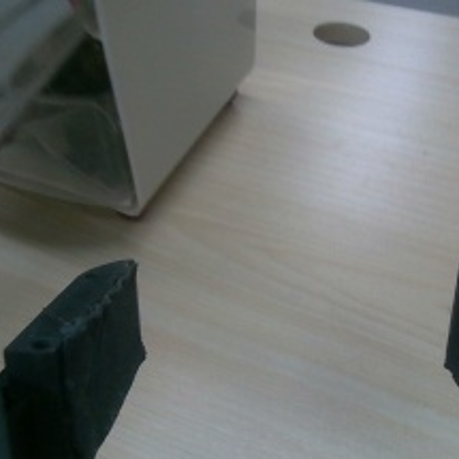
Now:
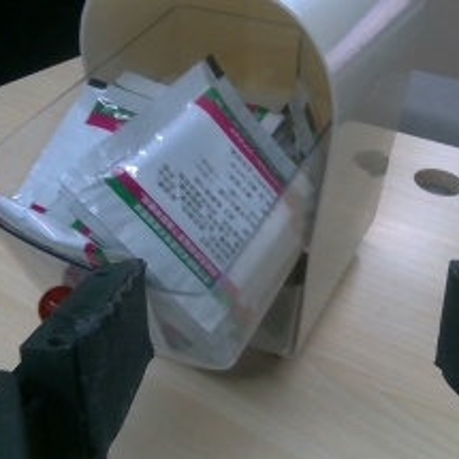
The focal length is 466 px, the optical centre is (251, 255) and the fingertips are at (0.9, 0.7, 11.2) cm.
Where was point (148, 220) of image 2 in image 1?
out of view
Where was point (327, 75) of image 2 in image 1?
out of view
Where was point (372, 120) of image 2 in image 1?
out of view
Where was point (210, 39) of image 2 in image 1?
out of view
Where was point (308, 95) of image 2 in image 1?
out of view
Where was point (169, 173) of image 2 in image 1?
out of view
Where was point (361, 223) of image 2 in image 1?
[234, 70]
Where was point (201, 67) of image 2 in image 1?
out of view
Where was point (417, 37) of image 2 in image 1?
out of view
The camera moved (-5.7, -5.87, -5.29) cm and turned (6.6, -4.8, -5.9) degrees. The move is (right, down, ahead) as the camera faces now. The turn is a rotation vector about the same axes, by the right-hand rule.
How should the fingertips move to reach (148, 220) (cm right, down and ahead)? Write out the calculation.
Same point in image 1: out of view, so can't triangulate
Depth by eye ≈ 14.9 cm
Right of the camera = (x − centre x) × depth / focal length = (148 − 251) × 14.9 / 466 = -3.3 cm
Down from the camera = (y − centre y) × depth / focal length = (220 − 255) × 14.9 / 466 = -1.1 cm
From the fingertips = (right, down, depth) − fingertips = (-3.3, -1.1, 14.9) − (0.9, 0.7, 11.2) = (-4.2, -1.8, 3.7) cm
Would closing now pinch that exact spot? no
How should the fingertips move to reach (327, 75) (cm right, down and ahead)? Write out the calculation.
Same point in image 1: out of view, so can't triangulate
Depth by eye ≈ 16.2 cm
Right of the camera = (x − centre x) × depth / focal length = (327 − 251) × 16.2 / 466 = 2.6 cm
Down from the camera = (y − centre y) × depth / focal length = (75 − 255) × 16.2 / 466 = -6.3 cm
From the fingertips = (right, down, depth) − fingertips = (2.6, -6.3, 16.2) − (0.9, 0.7, 11.2) = (1.7, -7.0, 5.0) cm
Would closing now pinch that exact spot? no
